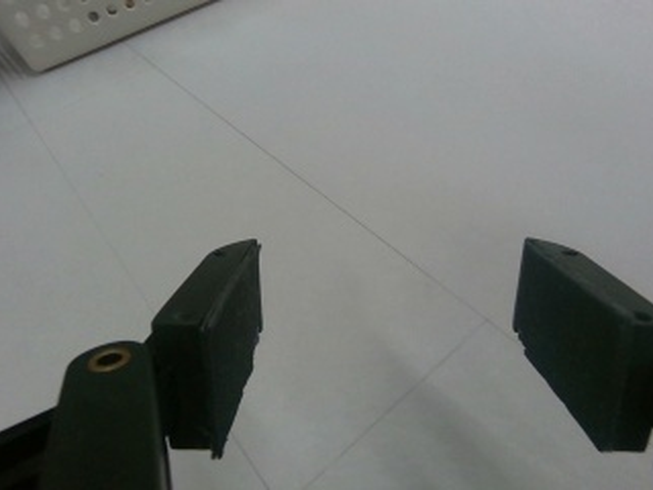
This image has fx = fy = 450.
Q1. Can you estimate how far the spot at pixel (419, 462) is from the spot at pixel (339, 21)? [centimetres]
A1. ~31.6 cm

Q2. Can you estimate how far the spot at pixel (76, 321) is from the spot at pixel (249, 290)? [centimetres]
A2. ~13.5 cm

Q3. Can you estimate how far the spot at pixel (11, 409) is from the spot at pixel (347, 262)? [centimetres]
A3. ~13.8 cm

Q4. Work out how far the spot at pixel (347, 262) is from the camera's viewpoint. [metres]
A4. ~0.188 m

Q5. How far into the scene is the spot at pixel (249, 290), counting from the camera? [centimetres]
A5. ~9.2 cm

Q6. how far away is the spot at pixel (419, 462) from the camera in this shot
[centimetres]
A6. ~13.3 cm

